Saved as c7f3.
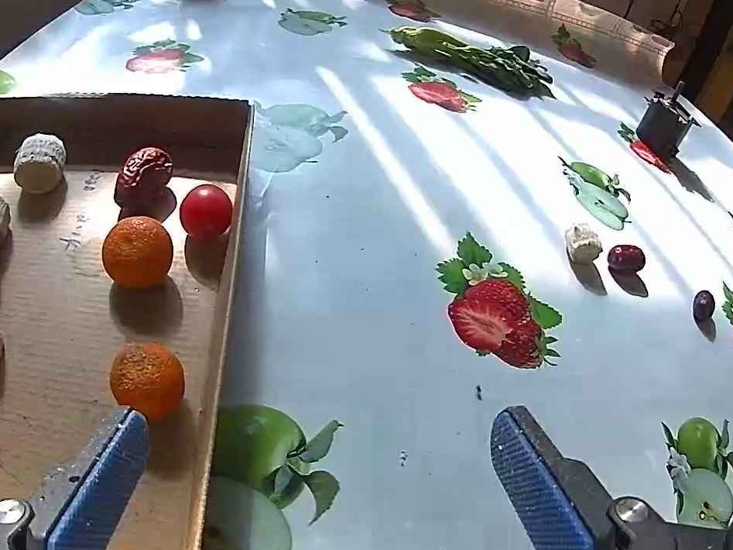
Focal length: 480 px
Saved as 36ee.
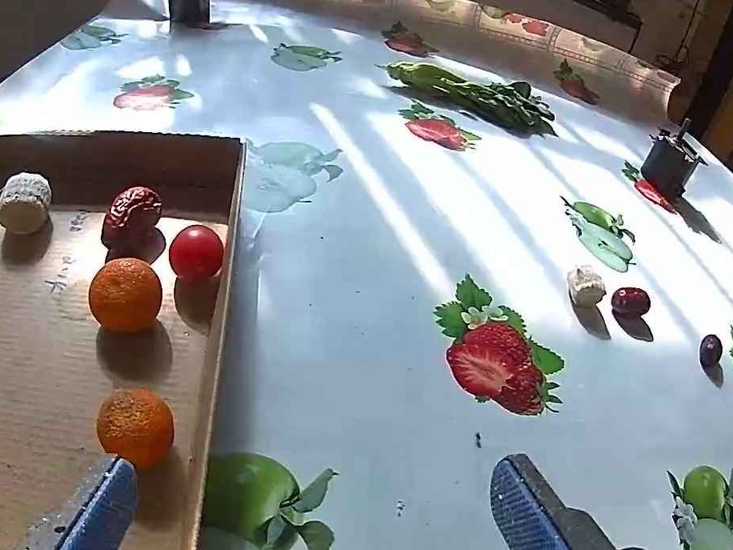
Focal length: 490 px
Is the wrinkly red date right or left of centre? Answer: left
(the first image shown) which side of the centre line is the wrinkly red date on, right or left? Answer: left
